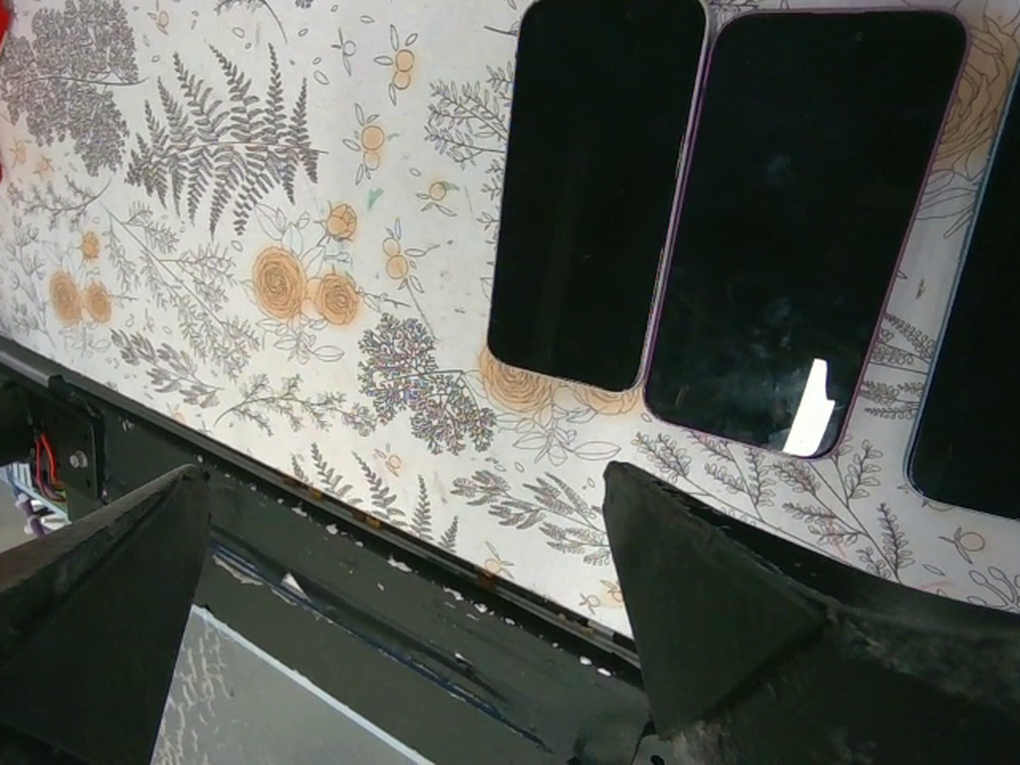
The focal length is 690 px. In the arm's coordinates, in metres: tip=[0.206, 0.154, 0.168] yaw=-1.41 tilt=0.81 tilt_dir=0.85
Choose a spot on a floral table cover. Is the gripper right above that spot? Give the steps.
Floral table cover: pixel (227, 239)
Going straight down, the gripper lands at: (628, 343)
Error right in the picture ≈ -0.233 m
Error up in the picture ≈ 0.033 m
Picture right, in the arm's axes = (cos(yaw), sin(yaw)) = (cos(-1.41), sin(-1.41)) = (0.160, -0.987)
Picture up, in the arm's axes = (-sin(yaw), cos(yaw)) = (0.987, 0.160)
Move = error right * picture right + error up * picture up = -0.233 * (0.160, -0.987) + 0.033 * (0.987, 0.160) = (-0.005, 0.235) m
Goal = tip + move = (0.206, 0.154) + (-0.005, 0.235) = (0.201, 0.389) m
Length of the move = sqrt((-0.005)^2 + 0.235^2) = 0.235 m
Lined up (within 0.02 m)? 0.235 >= 0.02, so no
